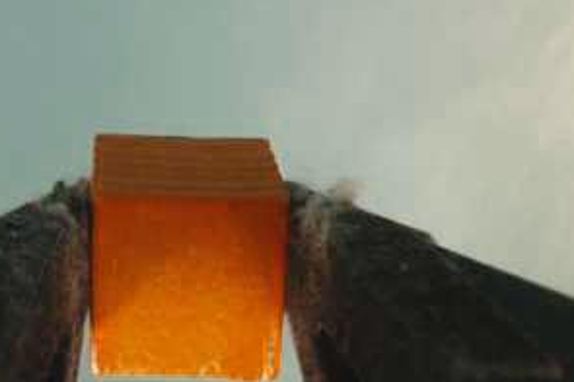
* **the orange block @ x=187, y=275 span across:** 22 mm
